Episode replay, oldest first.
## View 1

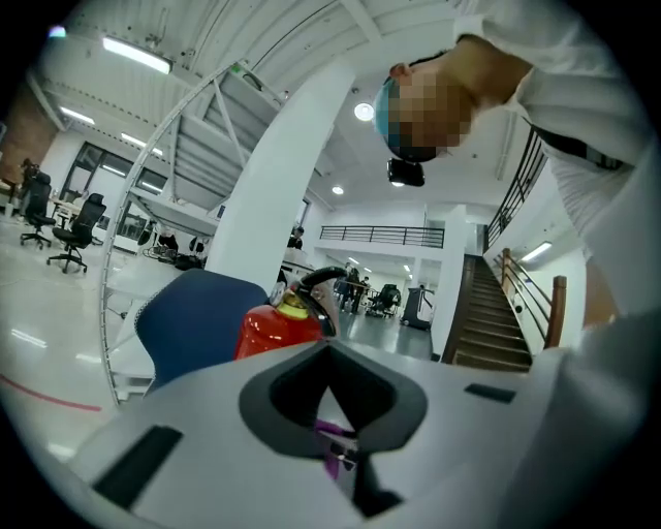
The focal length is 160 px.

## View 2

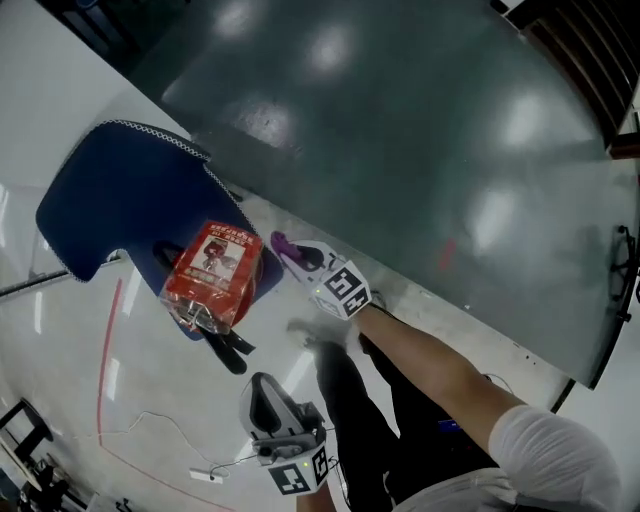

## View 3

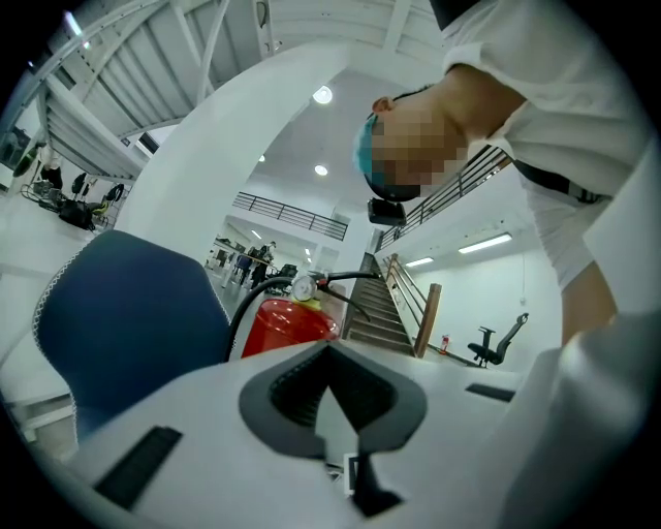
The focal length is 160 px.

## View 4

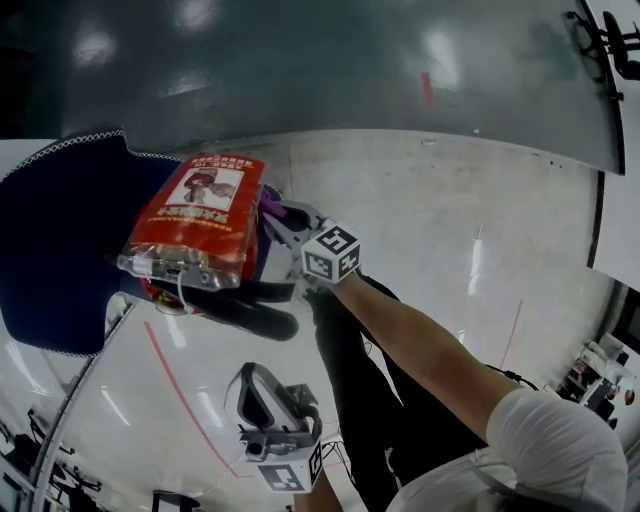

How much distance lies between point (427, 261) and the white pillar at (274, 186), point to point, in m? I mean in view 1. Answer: Straight line: 5.9 m.
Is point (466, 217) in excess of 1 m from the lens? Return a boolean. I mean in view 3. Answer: True
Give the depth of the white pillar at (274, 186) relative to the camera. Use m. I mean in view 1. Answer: The white pillar at (274, 186) sits about 0.6 m away.
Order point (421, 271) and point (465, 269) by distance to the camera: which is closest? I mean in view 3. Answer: Point (465, 269), by the look of it.
